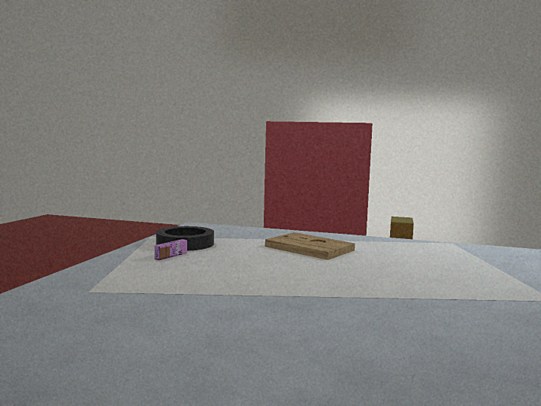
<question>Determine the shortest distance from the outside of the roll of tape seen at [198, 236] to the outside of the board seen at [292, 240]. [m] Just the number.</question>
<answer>0.096</answer>
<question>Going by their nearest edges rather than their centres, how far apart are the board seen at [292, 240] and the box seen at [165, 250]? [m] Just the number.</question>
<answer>0.149</answer>
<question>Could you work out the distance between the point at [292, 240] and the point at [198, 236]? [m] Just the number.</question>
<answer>0.171</answer>
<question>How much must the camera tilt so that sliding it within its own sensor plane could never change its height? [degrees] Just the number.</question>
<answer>82</answer>
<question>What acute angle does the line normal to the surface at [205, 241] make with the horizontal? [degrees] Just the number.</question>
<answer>0</answer>
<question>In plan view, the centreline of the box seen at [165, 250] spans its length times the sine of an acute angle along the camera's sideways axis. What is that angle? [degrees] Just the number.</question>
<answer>35</answer>
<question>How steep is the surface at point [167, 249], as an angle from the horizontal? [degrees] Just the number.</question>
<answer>90</answer>
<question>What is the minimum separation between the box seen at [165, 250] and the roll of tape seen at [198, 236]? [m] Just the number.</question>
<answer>0.010</answer>
